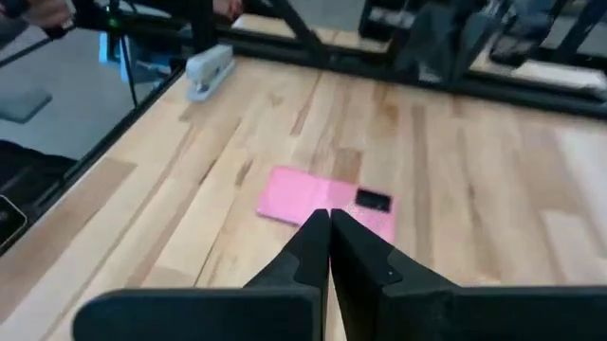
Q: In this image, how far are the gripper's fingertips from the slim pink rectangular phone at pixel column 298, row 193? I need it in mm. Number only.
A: 247
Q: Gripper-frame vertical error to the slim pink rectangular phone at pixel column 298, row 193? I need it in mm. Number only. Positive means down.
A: 93
